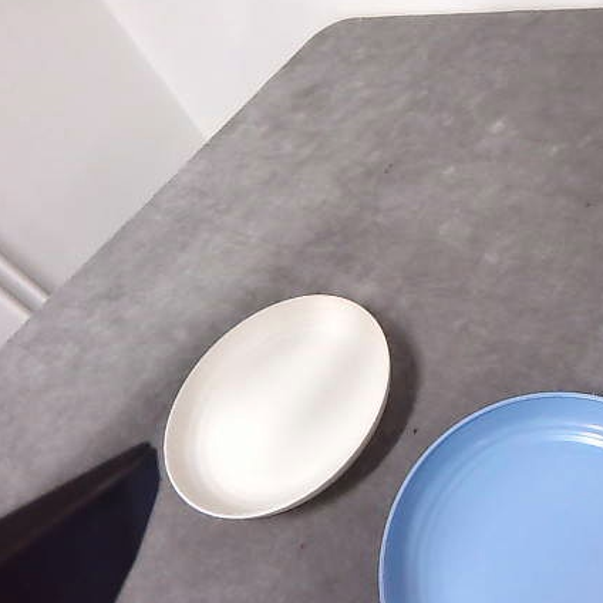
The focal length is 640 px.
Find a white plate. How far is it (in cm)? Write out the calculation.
Location: (279, 406)
Opposite edges: (185, 500), (370, 315)
Apparent size = sqrt((370 - 185)^2 + (500 - 315)^2) = 262 px
Actual size: about 19.5 cm
Distance = focal length * actual size / apparent size = 640 * 19.5 / 262 = 47.6 cm
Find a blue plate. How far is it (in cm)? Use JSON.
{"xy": [516, 548], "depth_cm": 37.9}
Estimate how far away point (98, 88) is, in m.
1.362
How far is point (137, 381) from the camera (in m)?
0.625
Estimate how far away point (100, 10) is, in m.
1.310
